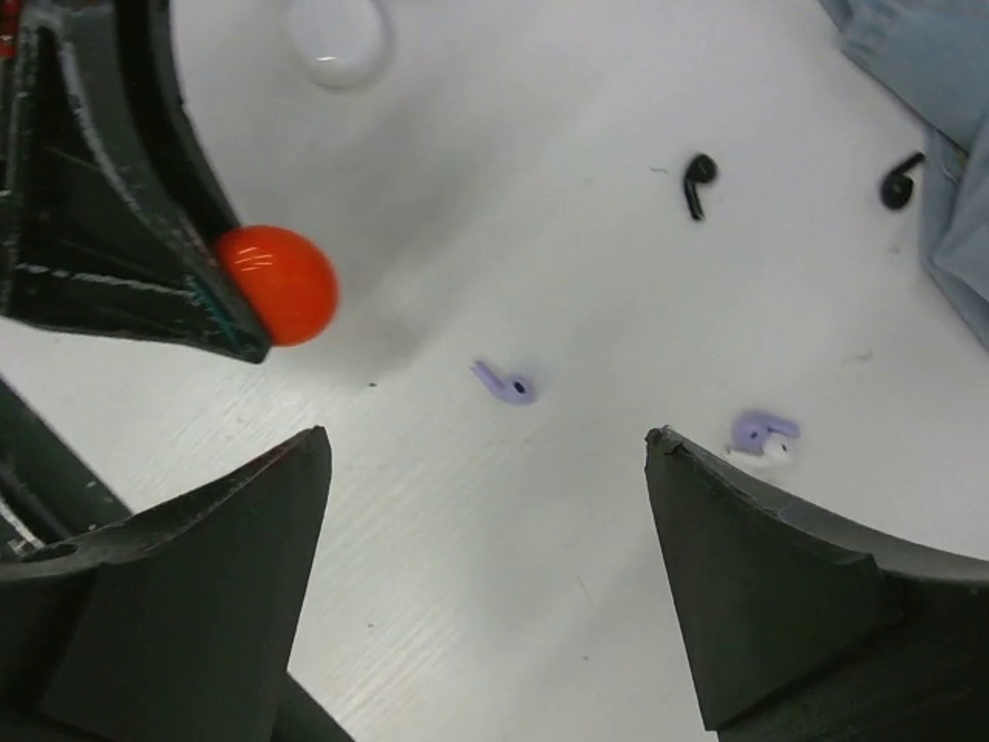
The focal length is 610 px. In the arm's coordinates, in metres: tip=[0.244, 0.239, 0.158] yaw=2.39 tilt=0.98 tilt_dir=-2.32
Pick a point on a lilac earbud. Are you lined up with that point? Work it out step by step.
Lilac earbud: at (513, 390)
Spot straight below the gripper: (489, 434)
Error right in the picture ≈ 0.011 m
Error up in the picture ≈ 0.021 m
Picture right, in the arm's axes = (cos(yaw), sin(yaw)) = (cos(2.39), sin(2.39)) = (-0.731, 0.683)
Picture up, in the arm's axes = (-sin(yaw), cos(yaw)) = (-0.683, -0.731)
Move = error right · picture right + error up · picture up = 0.011 · (-0.731, 0.683) + 0.021 · (-0.683, -0.731) = (-0.022, -0.008) m
New position = tip + move = (0.244, 0.239) + (-0.022, -0.008) = (0.222, 0.231) m
Length of the move = √((-0.022)² + (-0.008)²) = 0.023 m
Lined up (within 0.02 m)? 0.023 ≥ 0.02, so no
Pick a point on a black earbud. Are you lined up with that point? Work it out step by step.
Black earbud: at (898, 184)
Spot straight below the gripper: (489, 434)
Error right in the picture ≈ 0.201 m
Error up in the picture ≈ 0.121 m
Picture right, in the arm's axes = (cos(yaw), sin(yaw)) = (cos(2.39), sin(2.39)) = (-0.731, 0.683)
Picture up, in the arm's axes = (-sin(yaw), cos(yaw)) = (-0.683, -0.731)
Move = error right · picture right + error up · picture up = 0.201 · (-0.731, 0.683) + 0.121 · (-0.683, -0.731) = (-0.230, 0.049) m
New position = tip + move = (0.244, 0.239) + (-0.230, 0.049) = (0.014, 0.288) m
Length of the move = √((-0.230)² + 0.049²) = 0.235 m
Lined up (within 0.02 m)? 0.235 ≥ 0.02, so no
